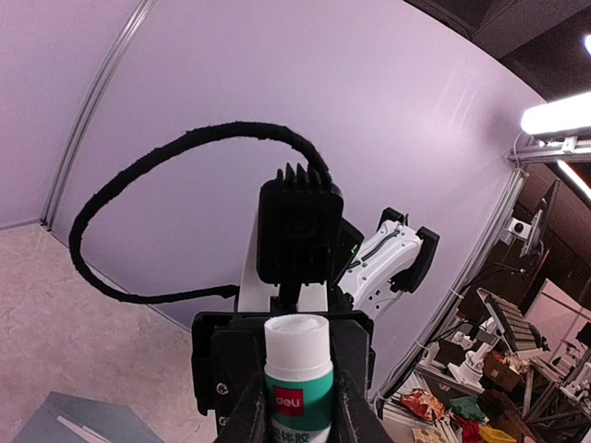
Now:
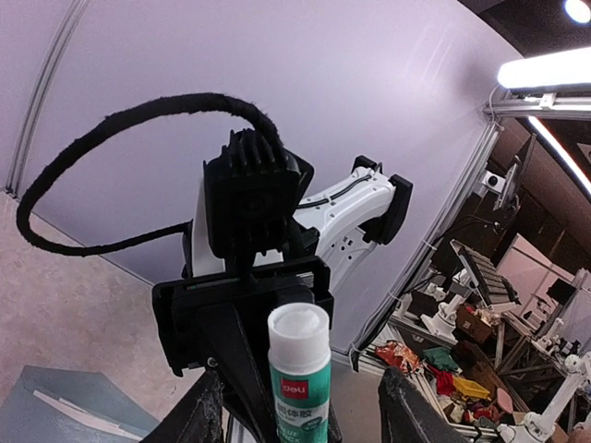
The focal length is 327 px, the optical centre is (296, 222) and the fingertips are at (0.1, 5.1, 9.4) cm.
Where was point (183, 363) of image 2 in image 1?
[209, 399]
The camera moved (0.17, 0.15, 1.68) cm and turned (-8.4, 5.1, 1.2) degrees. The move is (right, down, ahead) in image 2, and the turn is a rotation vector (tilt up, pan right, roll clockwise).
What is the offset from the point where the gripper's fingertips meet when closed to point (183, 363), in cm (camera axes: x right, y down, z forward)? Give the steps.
In image 1: (209, 399)
Lens distortion: too large to triangulate
Depth: about 15.7 cm
Right of the camera: about -6.1 cm
Down from the camera: about 7.6 cm
Offset = (right, down, depth) - fingertips = (-6.1, 7.6, 15.7) - (0.1, 5.1, 9.4) = (-6.2, 2.5, 6.3) cm
If I closed now, would that point be between the fingertips? no
